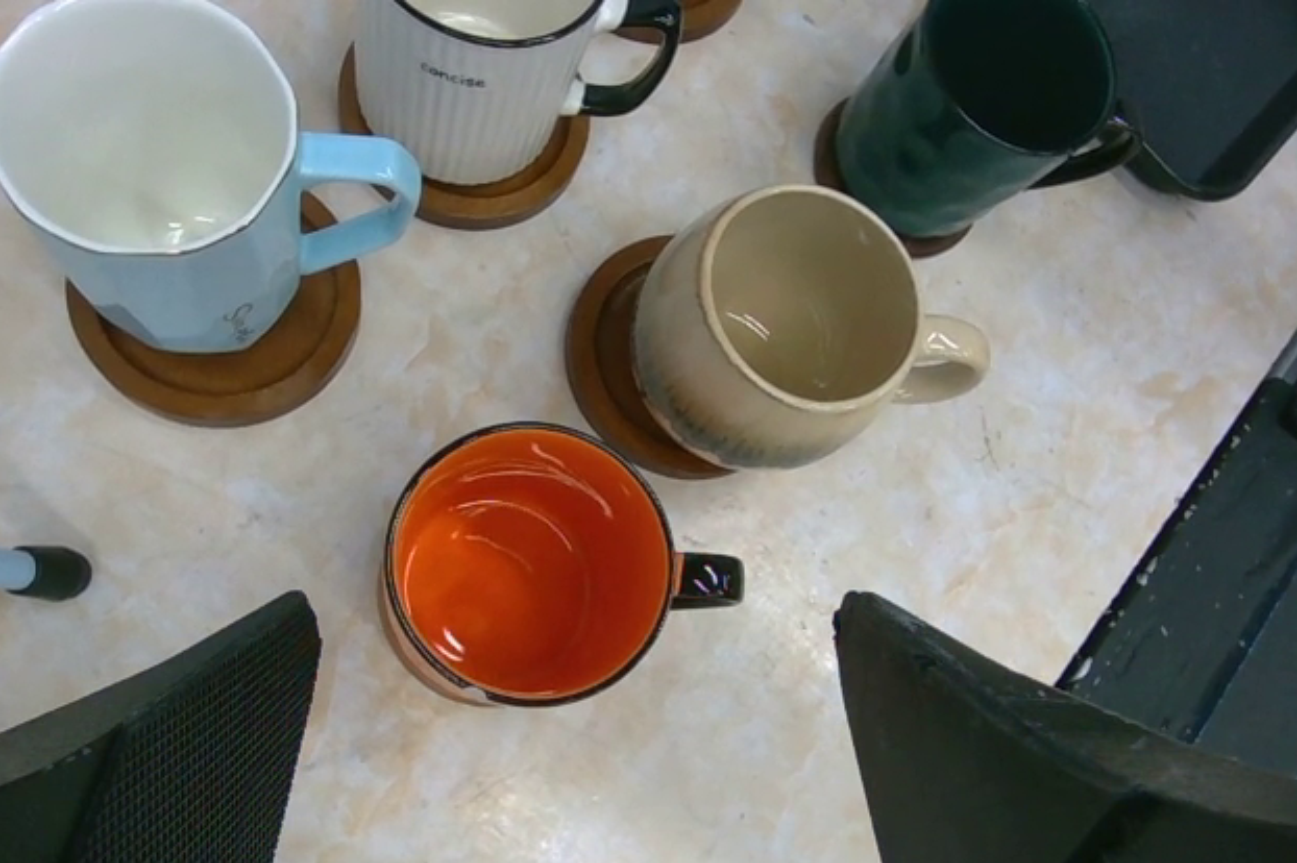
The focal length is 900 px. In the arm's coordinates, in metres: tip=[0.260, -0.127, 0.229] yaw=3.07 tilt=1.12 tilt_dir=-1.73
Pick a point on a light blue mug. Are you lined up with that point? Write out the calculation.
Light blue mug: at (153, 157)
Where the gripper would land if lowered straight down: (480, 678)
Gap right in the image ≈ -0.123 m
Gap up in the image ≈ 0.175 m
Image right, in the arm's axes = (cos(yaw), sin(yaw)) = (cos(3.07), sin(3.07)) = (-0.997, 0.072)
Image up, in the arm's axes = (-sin(yaw), cos(yaw)) = (-0.072, -0.997)
Move = gap right × image right + gap up × image up = -0.123 × (-0.997, 0.072) + 0.175 × (-0.072, -0.997) = (0.110, -0.183) m
New position = tip + move = (0.260, -0.127) + (0.110, -0.183) = (0.370, -0.310) m
Length of the move = √(0.110² + (-0.183)²) = 0.214 m
Lined up (within 0.02 m)? 0.214 ≥ 0.02, so no
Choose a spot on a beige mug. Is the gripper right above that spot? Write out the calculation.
Beige mug: at (791, 338)
Where the gripper would land if lowered straight down: (480, 678)
Gap right in the image ≈ 0.124 m
Gap up in the image ≈ 0.139 m
Image right, in the arm's axes = (cos(yaw), sin(yaw)) = (cos(3.07), sin(3.07)) = (-0.997, 0.072)
Image up, in the arm's axes = (-sin(yaw), cos(yaw)) = (-0.072, -0.997)
Move = gap right × image right + gap up × image up = 0.124 × (-0.997, 0.072) + 0.139 × (-0.072, -0.997) = (-0.134, -0.130) m
New position = tip + move = (0.260, -0.127) + (-0.134, -0.130) = (0.126, -0.257) m
Length of the move = √((-0.134)² + (-0.130)²) = 0.187 m
Lined up (within 0.02 m)? 0.187 ≥ 0.02, so no
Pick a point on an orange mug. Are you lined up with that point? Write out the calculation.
Orange mug: at (539, 574)
Where the gripper would land if lowered straight down: (480, 678)
Gap right in the image ≈ 0.022 m
Gap up in the image ≈ 0.041 m
Image right, in the arm's axes = (cos(yaw), sin(yaw)) = (cos(3.07), sin(3.07)) = (-0.997, 0.072)
Image up, in the arm's axes = (-sin(yaw), cos(yaw)) = (-0.072, -0.997)
Move = gap right × image right + gap up × image up = 0.022 × (-0.997, 0.072) + 0.041 × (-0.072, -0.997) = (-0.025, -0.039) m
New position = tip + move = (0.260, -0.127) + (-0.025, -0.039) = (0.235, -0.166) m
Length of the move = √((-0.025)² + (-0.039)²) = 0.046 m
Lined up (within 0.02 m)? 0.046 ≥ 0.02, so no
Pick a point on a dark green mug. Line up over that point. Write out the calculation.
Dark green mug: at (987, 78)
Where the gripper would land if lowered straight down: (480, 678)
Gap right in the image ≈ 0.212 m
Gap up in the image ≈ 0.258 m
Image right, in the arm's axes = (cos(yaw), sin(yaw)) = (cos(3.07), sin(3.07)) = (-0.997, 0.072)
Image up, in the arm's axes = (-sin(yaw), cos(yaw)) = (-0.072, -0.997)
Move = gap right × image right + gap up × image up = 0.212 × (-0.997, 0.072) + 0.258 × (-0.072, -0.997) = (-0.230, -0.242) m
New position = tip + move = (0.260, -0.127) + (-0.230, -0.242) = (0.030, -0.369) m
Length of the move = √((-0.230)² + (-0.242)²) = 0.334 m
Already lined up (within 0.02 m)? 0.334 ≥ 0.02, so no
